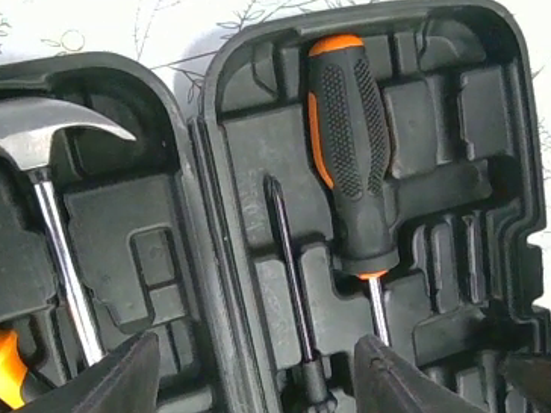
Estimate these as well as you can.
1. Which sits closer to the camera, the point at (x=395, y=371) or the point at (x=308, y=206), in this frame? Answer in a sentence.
Of the two, the point at (x=395, y=371) and the point at (x=308, y=206), the one nearest the camera is the point at (x=395, y=371).
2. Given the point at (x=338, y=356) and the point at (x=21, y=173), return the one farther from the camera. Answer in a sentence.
Between the point at (x=338, y=356) and the point at (x=21, y=173), the object deeper in the scene is the point at (x=338, y=356).
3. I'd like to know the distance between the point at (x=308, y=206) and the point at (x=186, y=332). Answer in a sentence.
The estimated distance from the point at (x=186, y=332) to the point at (x=308, y=206) is 7.4 cm.
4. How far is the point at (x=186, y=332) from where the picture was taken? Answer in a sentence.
The distance between the camera and the point at (x=186, y=332) comes out to 24.3 cm.
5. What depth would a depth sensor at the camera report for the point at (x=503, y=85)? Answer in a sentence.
The point at (x=503, y=85) appears at a camera distance of 26.5 cm.
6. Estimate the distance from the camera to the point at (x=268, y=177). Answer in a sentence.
Relative to the camera, the point at (x=268, y=177) sits at a depth of 24.4 cm.
